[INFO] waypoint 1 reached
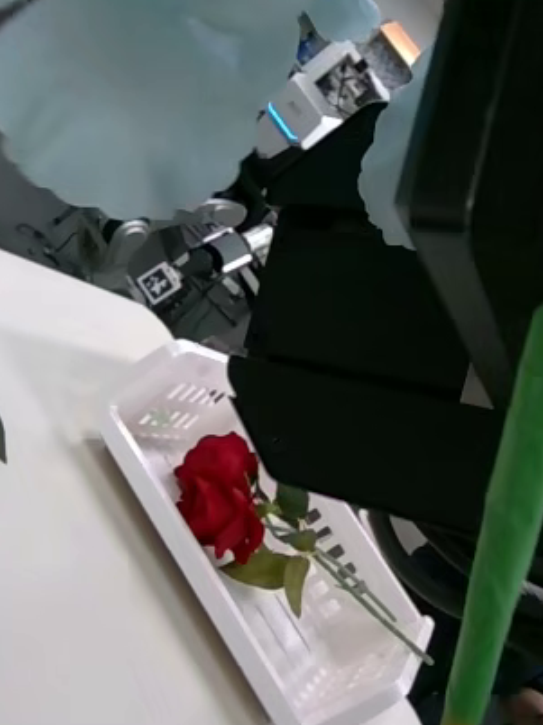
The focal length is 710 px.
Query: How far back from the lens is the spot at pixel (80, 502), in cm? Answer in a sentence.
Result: Relative to the camera, the spot at pixel (80, 502) sits at a depth of 57.2 cm.
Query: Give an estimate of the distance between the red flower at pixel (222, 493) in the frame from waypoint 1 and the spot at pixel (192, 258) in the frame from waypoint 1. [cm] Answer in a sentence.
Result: distance from the red flower at pixel (222, 493) in the frame from waypoint 1 to the spot at pixel (192, 258) in the frame from waypoint 1 is roughly 152.2 cm
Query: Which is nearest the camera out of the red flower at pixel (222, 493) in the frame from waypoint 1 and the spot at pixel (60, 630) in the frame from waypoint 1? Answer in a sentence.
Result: When the red flower at pixel (222, 493) in the frame from waypoint 1 and the spot at pixel (60, 630) in the frame from waypoint 1 are compared by distance to the camera, the closer is the spot at pixel (60, 630) in the frame from waypoint 1.
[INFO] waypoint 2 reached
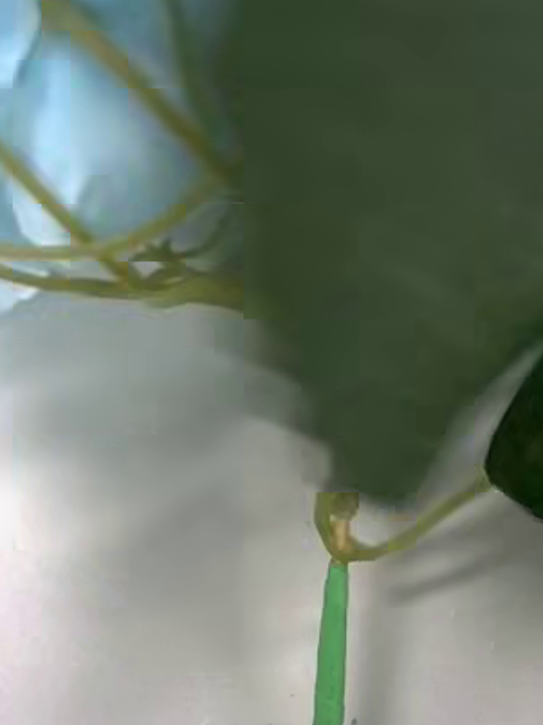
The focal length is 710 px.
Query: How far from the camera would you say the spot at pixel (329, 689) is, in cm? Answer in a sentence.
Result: Along the camera's viewing axis, the spot at pixel (329, 689) is 10.5 cm out.
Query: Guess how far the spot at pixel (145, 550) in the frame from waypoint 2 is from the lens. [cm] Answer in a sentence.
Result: Relative to the camera, the spot at pixel (145, 550) in the frame from waypoint 2 sits at a depth of 11.5 cm.
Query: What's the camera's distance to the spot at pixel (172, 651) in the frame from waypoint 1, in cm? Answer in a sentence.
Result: Along the camera's viewing axis, the spot at pixel (172, 651) in the frame from waypoint 1 is 53.7 cm out.
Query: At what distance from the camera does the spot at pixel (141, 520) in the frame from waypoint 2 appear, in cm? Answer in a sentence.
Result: The camera's distance to the spot at pixel (141, 520) in the frame from waypoint 2 comes out to 11.7 cm.
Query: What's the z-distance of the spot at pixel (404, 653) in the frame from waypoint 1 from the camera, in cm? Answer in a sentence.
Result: From the lens, the spot at pixel (404, 653) in the frame from waypoint 1 is about 64.1 cm away.
